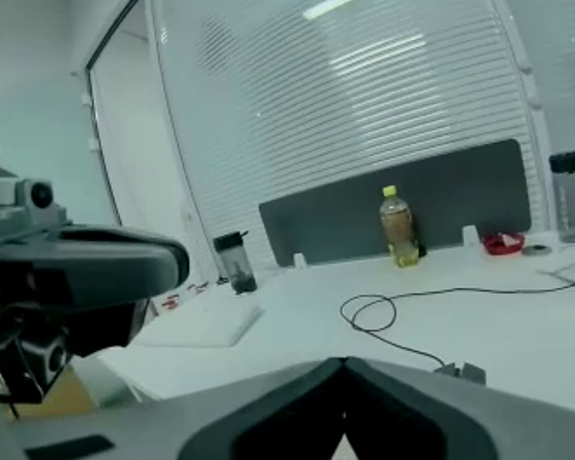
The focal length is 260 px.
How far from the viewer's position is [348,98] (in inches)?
27.36

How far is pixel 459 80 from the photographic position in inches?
20.36

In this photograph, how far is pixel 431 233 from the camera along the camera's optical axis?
2.068ft

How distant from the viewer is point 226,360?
1.584 feet

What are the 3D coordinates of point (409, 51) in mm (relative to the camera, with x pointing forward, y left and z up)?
(567, -303, 483)

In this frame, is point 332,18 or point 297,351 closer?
point 297,351

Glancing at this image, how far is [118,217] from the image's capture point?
5.645 ft

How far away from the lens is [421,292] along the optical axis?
47.0 centimetres

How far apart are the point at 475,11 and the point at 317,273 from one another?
0.870 m

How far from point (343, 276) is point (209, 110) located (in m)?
0.818

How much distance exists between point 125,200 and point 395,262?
1.955m

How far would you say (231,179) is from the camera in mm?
1015

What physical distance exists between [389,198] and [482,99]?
354mm

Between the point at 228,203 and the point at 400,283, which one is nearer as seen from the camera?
the point at 400,283

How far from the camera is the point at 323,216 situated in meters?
0.799

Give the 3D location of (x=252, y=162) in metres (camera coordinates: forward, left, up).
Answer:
(0.940, 0.128, 0.242)

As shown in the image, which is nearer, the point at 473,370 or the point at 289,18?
the point at 473,370

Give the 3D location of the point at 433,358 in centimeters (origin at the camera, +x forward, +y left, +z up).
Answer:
(29.5, -19.0, -17.6)

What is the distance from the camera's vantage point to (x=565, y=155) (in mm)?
344

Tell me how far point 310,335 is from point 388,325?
5.85 inches

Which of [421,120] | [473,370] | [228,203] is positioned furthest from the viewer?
[228,203]

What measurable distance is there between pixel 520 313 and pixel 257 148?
0.875 meters

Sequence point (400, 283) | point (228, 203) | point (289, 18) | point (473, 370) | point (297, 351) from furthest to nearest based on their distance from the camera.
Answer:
point (228, 203) → point (289, 18) → point (400, 283) → point (297, 351) → point (473, 370)
